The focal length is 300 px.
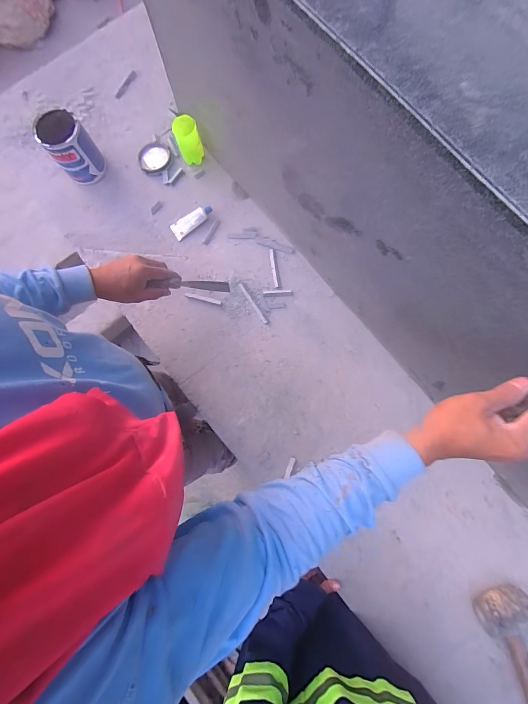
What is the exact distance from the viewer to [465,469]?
65.2 centimetres

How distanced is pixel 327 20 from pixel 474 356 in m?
0.453

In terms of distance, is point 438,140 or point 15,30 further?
point 15,30

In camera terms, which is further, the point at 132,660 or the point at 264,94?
the point at 264,94

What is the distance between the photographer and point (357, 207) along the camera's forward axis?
0.446 meters

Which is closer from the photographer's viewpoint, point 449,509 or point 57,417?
point 57,417

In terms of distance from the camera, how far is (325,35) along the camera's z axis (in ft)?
1.010

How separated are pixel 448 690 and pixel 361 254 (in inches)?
32.73

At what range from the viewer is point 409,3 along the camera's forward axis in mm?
307

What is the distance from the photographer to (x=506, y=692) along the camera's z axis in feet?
1.905

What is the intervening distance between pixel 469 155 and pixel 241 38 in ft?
1.174

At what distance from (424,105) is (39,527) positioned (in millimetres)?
441

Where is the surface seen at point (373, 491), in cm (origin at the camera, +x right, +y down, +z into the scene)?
(12.0, 15.4, 33.1)

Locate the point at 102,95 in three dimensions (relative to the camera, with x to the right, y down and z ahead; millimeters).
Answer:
(-453, -720, 846)

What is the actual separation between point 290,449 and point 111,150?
35.38 inches

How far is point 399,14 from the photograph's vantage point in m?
0.302

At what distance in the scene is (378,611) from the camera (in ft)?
1.993

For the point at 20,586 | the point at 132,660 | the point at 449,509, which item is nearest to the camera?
the point at 20,586

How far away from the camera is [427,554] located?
62.6cm

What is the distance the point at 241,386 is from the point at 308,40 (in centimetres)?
56.4

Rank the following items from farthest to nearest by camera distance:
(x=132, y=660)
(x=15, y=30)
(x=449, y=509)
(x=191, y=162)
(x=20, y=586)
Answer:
(x=15, y=30) → (x=191, y=162) → (x=449, y=509) → (x=132, y=660) → (x=20, y=586)

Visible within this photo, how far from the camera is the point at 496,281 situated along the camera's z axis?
334 millimetres

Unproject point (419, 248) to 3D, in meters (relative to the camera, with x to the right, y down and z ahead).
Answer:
(0.206, -0.136, 0.397)
